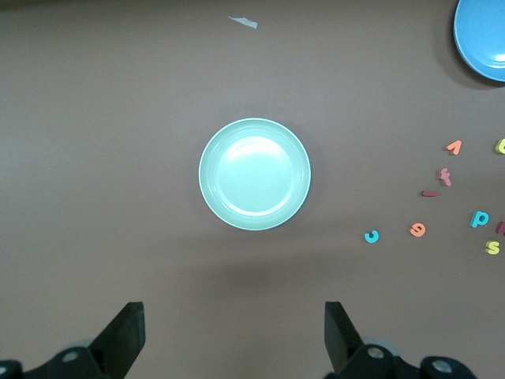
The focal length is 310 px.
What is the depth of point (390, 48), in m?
0.54
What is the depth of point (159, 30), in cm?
54.1
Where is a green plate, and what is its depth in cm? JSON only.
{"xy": [255, 165], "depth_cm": 55.3}
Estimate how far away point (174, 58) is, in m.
0.55
